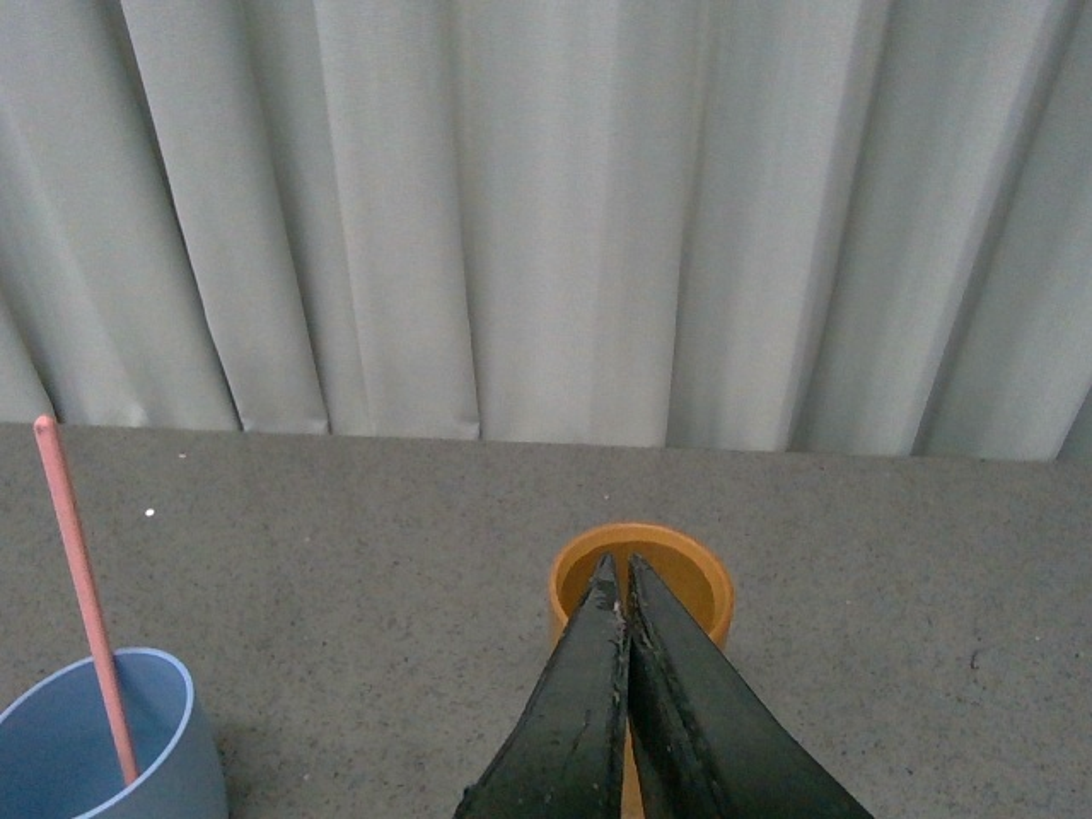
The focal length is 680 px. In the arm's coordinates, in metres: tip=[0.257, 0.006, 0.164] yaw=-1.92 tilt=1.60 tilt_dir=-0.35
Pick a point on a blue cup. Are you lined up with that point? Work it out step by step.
Blue cup: pixel (58, 758)
Spot straight below the gripper: below the image
Offset right in the image ≈ -0.224 m
Offset up in the image ≈ 0.106 m
Image right, in the arm's axes = (cos(yaw), sin(yaw)) = (cos(-1.92), sin(-1.92)) = (-0.342, -0.940)
Image up, in the arm's axes = (-sin(yaw), cos(yaw)) = (0.940, -0.342)
Move = offset right * image right + offset up * image up = -0.224 * (-0.342, -0.940) + 0.106 * (0.940, -0.342) = (0.176, 0.174) m
Goal = tip + move = (0.257, 0.006) + (0.176, 0.174) = (0.433, 0.180) m
Distance to move = sqrt(0.176^2 + 0.174^2) = 0.247 m
Lined up (within 0.02 m)? 0.247 >= 0.02, so no
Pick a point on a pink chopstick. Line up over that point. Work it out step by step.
Pink chopstick: pixel (46, 435)
Spot straight below the gripper: below the image
Offset right in the image ≈ -0.210 m
Offset up in the image ≈ 0.155 m
Image right, in the arm's axes = (cos(yaw), sin(yaw)) = (cos(-1.92), sin(-1.92)) = (-0.342, -0.940)
Image up, in the arm's axes = (-sin(yaw), cos(yaw)) = (0.940, -0.342)
Move = offset right * image right + offset up * image up = -0.210 * (-0.342, -0.940) + 0.155 * (0.940, -0.342) = (0.218, 0.144) m
Goal = tip + move = (0.257, 0.006) + (0.218, 0.144) = (0.475, 0.150) m
Distance to move = sqrt(0.218^2 + 0.144^2) = 0.261 m
Lined up before the move (within 0.02 m)? 0.261 >= 0.02, so no
